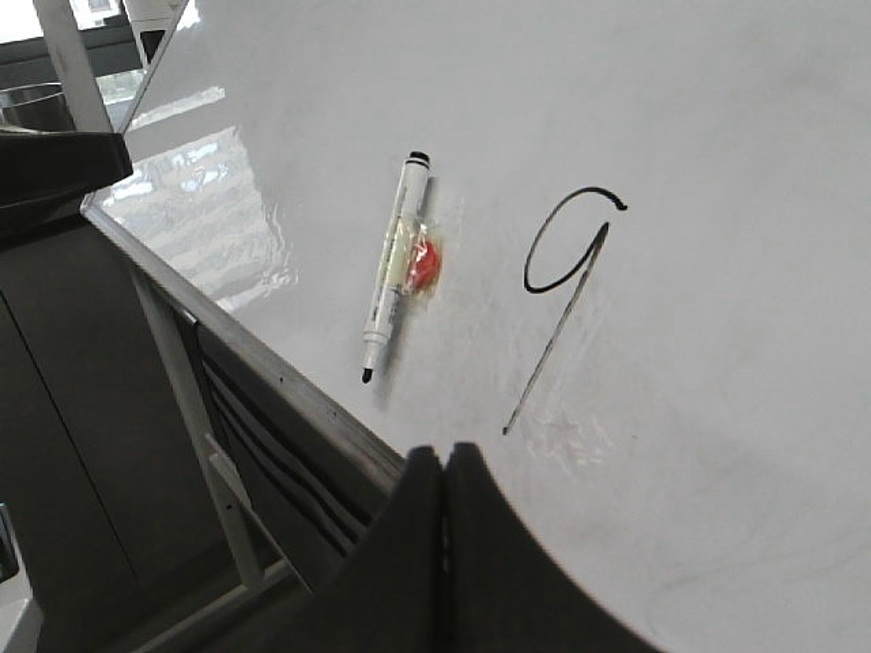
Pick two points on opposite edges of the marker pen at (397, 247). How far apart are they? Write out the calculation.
Real size ≈ 13.6 cm
Edges: (364, 381), (421, 153)
Size in pixels = √((421 − 364)² + (381 − 153)²) = 235 px
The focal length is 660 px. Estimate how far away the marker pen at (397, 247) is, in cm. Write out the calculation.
Distance from the camera = focal length × real size ÷ size in pixels = 660 × 13.6 ÷ 235 = 38.2 cm
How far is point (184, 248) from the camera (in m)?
0.61
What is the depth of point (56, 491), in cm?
108.1
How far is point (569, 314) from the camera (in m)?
0.32
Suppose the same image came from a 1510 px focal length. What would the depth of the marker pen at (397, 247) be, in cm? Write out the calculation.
Distance from the camera = focal length × real size ÷ size in pixels = 1510 × 13.6 ÷ 235 = 87.4 cm
